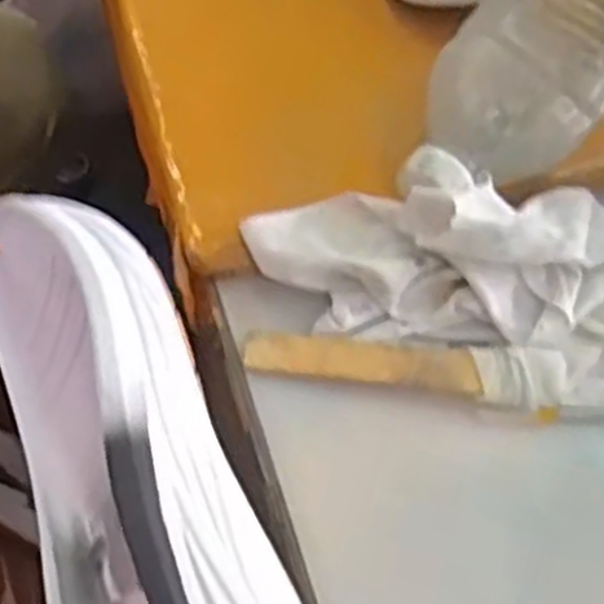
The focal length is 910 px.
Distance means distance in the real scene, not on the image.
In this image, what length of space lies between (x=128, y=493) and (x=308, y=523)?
183 mm

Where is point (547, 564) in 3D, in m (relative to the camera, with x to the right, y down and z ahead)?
(0.116, 0.125, 0.430)

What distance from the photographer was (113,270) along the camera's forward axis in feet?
1.042

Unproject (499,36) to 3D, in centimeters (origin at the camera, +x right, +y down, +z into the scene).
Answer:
(10.4, -13.9, 50.6)

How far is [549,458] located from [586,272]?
0.361ft

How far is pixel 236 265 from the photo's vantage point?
0.495 metres

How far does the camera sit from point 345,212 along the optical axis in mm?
491

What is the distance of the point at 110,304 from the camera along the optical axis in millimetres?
305

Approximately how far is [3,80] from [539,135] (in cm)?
33.2

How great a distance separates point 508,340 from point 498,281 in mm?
32

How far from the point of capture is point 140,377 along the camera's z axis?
29.0 centimetres

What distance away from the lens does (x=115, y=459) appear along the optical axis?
267mm

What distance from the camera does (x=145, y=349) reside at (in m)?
0.299

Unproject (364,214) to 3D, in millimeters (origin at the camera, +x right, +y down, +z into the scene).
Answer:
(32, -45, 489)

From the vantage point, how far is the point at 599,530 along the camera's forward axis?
1.457 ft

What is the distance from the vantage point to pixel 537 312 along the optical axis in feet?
1.600
